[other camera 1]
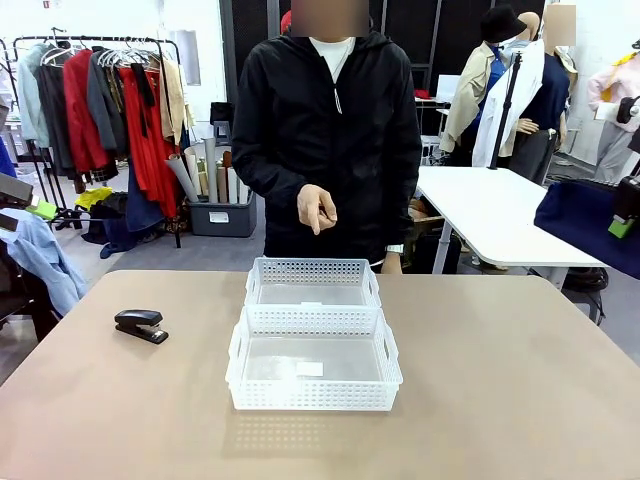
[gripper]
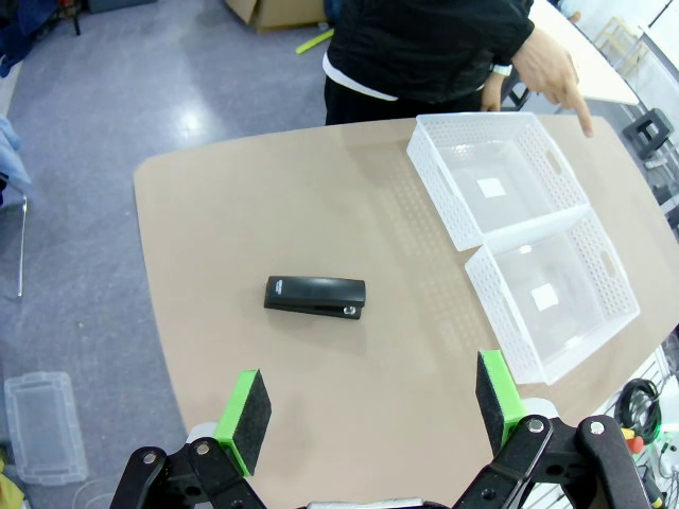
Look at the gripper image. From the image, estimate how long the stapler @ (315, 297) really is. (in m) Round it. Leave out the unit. 0.11
